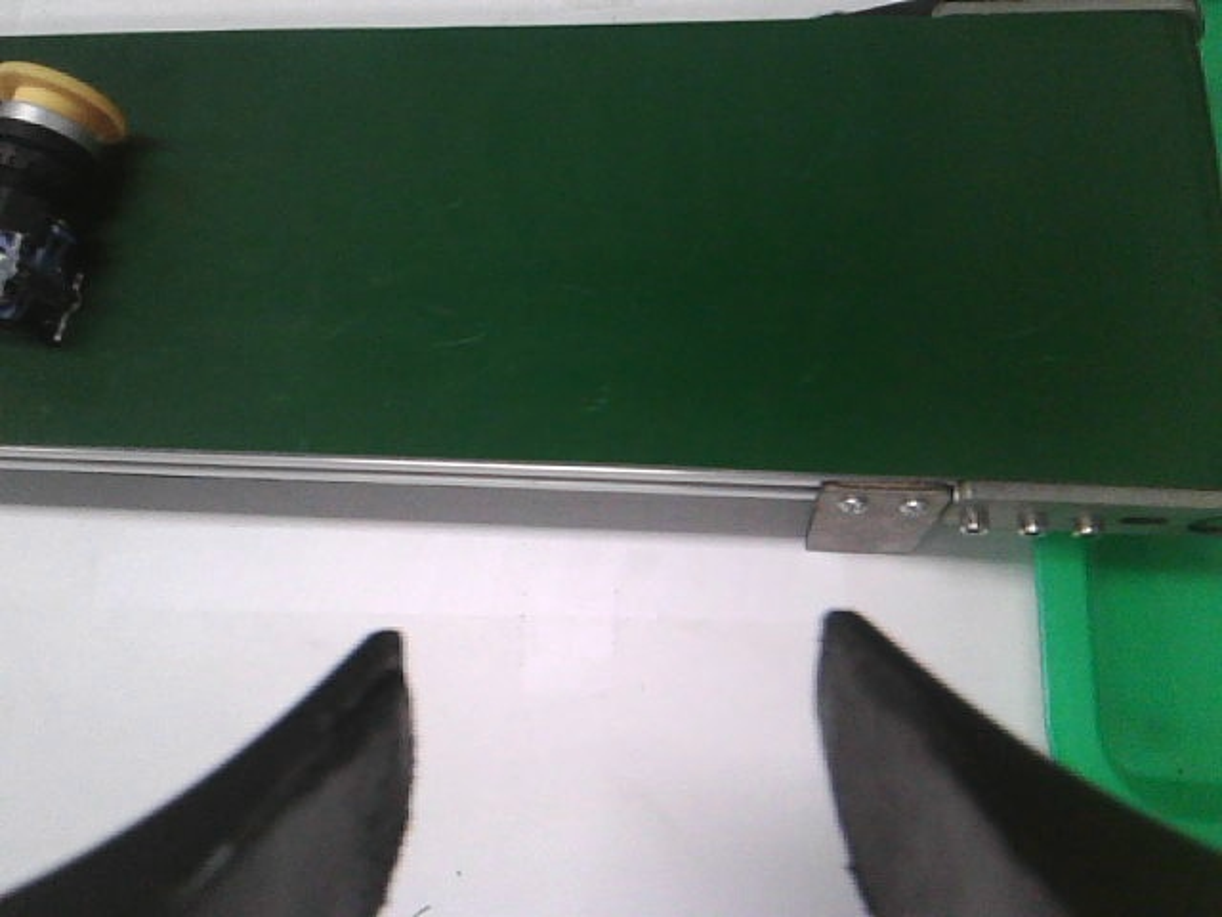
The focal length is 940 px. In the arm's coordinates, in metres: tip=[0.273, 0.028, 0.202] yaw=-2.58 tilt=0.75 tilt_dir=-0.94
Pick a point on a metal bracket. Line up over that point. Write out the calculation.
Metal bracket: at (860, 516)
Where the gripper would land: (672, 771)
Error right in the image ≈ 0.059 m
Error up in the image ≈ 0.066 m
Image right, in the arm's axes = (cos(yaw), sin(yaw)) = (cos(-2.58), sin(-2.58)) = (-0.846, -0.533)
Image up, in the arm's axes = (-sin(yaw), cos(yaw)) = (0.533, -0.846)
Move = error right × image right + error up × image up = 0.059 × (-0.846, -0.533) + 0.066 × (0.533, -0.846) = (-0.015, -0.087) m
Target = tip + move = (0.273, 0.028) + (-0.015, -0.087) = (0.258, -0.059) m
Distance to move = √((-0.015)² + (-0.087)²) = 0.088 m
Lined up before the move (within 0.02 m)? 0.088 ≥ 0.02, so no
